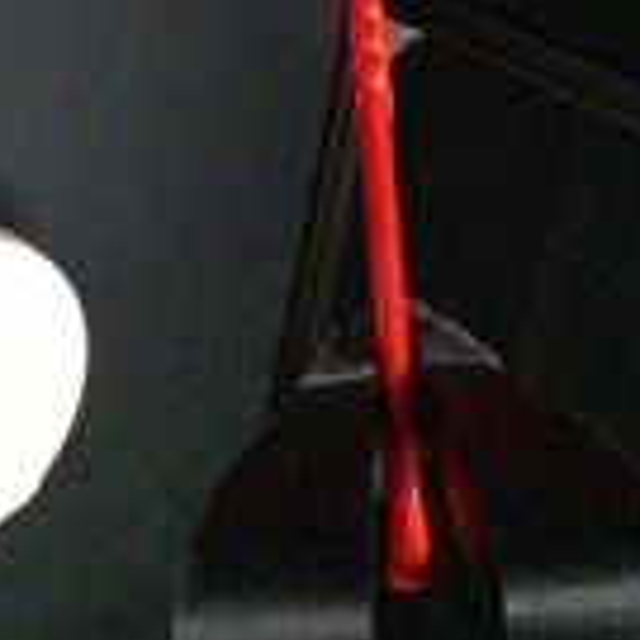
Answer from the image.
**Question:** If I'm looking through this camera, how far away is point (301, 609)? No need to be exact.
**Answer:** 7 centimetres

**Question:** Please report how much more distance separates the camera from point (220, 45) than from point (229, 585). No need to be exact.
**Answer:** 33 centimetres

**Question:** How much further from the lens than point (40, 120) is point (87, 419)? No need to be exact.
**Answer:** 9 centimetres

**Question:** What distance is there between point (130, 45) and point (229, 585)? No need to be exact.
**Answer:** 32 centimetres

**Question:** In this picture, how far from the camera is point (253, 329)? No need to be exact.
**Answer:** 53 centimetres

**Question:** How far back from the lens is point (130, 45)? No need to be exact.
**Answer:** 36 centimetres

